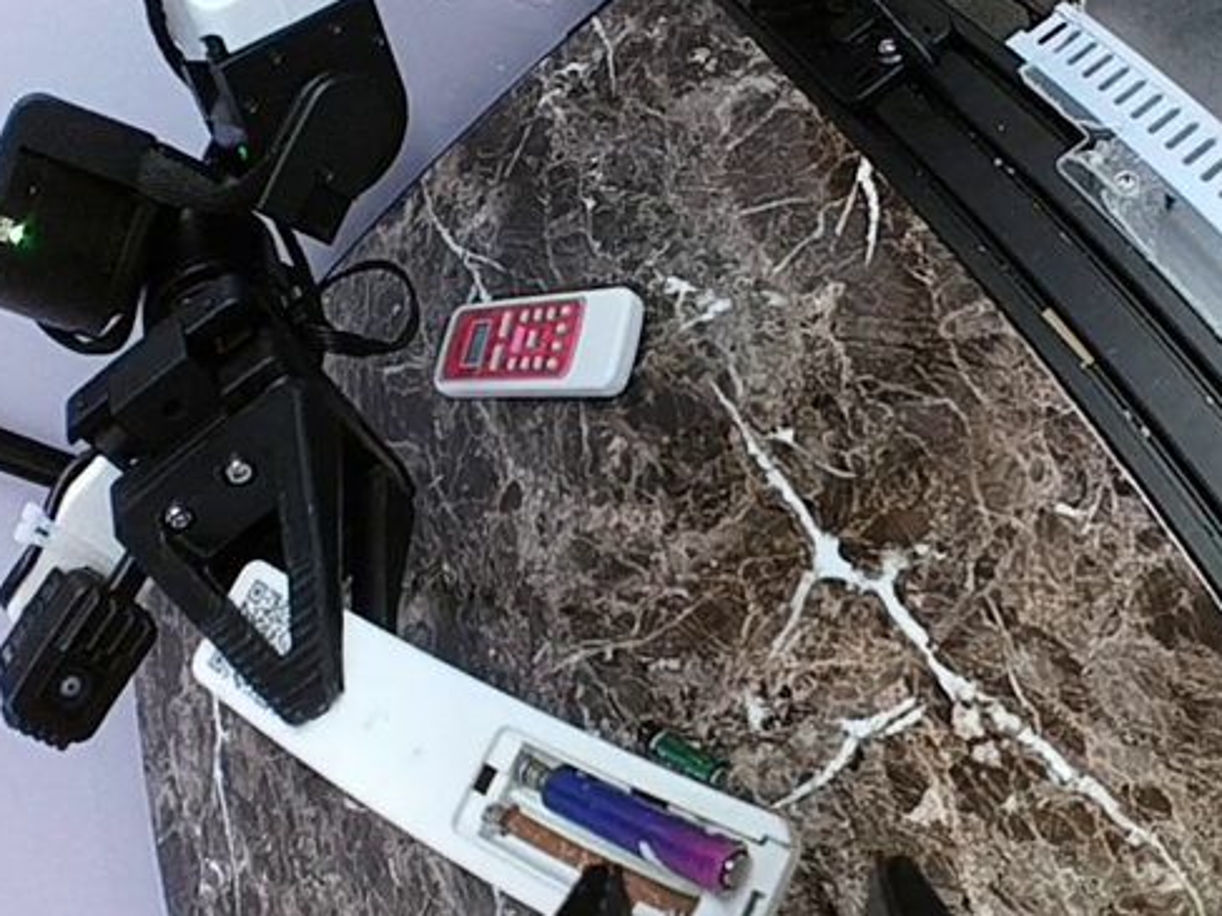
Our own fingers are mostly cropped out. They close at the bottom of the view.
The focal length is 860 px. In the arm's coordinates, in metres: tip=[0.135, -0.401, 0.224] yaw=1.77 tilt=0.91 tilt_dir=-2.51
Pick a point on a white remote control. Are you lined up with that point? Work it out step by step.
White remote control: at (553, 347)
Spot straight below the gripper: (1042, 796)
Offset right in the image ≈ -0.208 m
Offset up in the image ≈ 0.217 m
Image right, in the arm's axes = (cos(yaw), sin(yaw)) = (cos(1.77), sin(1.77)) = (-0.198, 0.980)
Image up, in the arm's axes = (-sin(yaw), cos(yaw)) = (-0.980, -0.198)
Move = offset right × image right + offset up × image up = -0.208 × (-0.198, 0.980) + 0.217 × (-0.980, -0.198) = (-0.171, -0.247) m
New position = tip + move = (0.135, -0.401) + (-0.171, -0.247) = (-0.036, -0.648) m
Distance to move = √((-0.171)² + (-0.247)²) = 0.300 m
Lined up (within 0.02 m)? 0.300 ≥ 0.02, so no
